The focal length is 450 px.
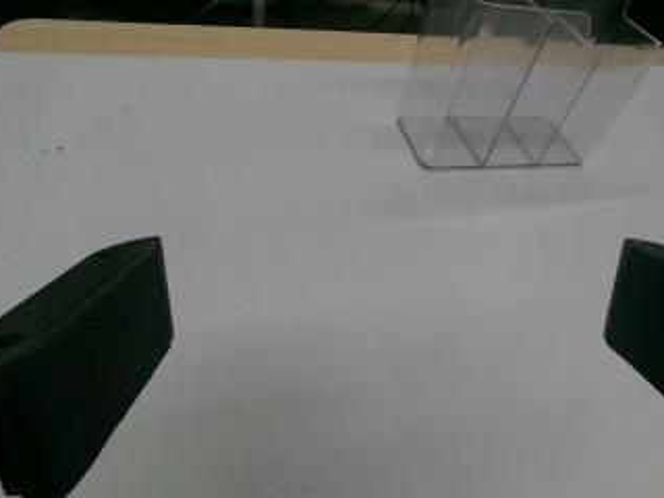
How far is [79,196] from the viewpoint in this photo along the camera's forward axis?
235 mm

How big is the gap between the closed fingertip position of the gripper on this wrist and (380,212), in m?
0.145

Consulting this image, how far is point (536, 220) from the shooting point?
0.266 meters

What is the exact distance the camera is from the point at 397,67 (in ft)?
1.208

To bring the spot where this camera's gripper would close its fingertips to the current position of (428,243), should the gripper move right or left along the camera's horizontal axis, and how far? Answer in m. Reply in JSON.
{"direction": "right", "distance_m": 0.036}

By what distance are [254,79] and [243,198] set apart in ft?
0.400

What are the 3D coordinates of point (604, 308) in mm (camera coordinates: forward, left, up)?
(227, -143, -31)

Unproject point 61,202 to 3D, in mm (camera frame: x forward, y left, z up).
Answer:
(231, 134, 23)

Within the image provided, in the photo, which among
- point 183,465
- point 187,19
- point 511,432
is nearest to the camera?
point 183,465

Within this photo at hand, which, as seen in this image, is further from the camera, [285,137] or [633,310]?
[285,137]

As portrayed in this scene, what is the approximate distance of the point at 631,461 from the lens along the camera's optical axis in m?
0.175

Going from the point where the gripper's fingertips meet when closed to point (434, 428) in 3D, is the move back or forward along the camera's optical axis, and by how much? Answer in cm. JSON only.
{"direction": "forward", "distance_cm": 6.5}

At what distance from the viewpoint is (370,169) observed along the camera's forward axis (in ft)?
0.910

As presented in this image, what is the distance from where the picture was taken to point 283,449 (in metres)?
0.165

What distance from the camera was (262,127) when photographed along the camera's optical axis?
0.292 meters

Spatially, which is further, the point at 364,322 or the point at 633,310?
the point at 364,322

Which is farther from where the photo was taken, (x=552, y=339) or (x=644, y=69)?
(x=644, y=69)

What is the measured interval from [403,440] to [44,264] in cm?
17.2

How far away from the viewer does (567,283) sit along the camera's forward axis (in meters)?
0.235

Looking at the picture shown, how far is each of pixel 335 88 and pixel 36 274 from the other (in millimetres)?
227

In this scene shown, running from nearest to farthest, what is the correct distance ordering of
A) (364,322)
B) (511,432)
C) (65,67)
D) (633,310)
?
(633,310)
(511,432)
(364,322)
(65,67)

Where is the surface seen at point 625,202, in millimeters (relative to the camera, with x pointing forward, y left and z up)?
(289, -197, 31)

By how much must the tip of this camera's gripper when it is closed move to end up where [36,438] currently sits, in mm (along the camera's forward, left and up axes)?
(-51, 54, -22)

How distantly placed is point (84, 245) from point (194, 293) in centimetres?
5.8

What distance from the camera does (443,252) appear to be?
24.0 cm

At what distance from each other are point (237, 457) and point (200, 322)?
2.32 inches

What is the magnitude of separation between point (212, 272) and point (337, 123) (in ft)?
0.475
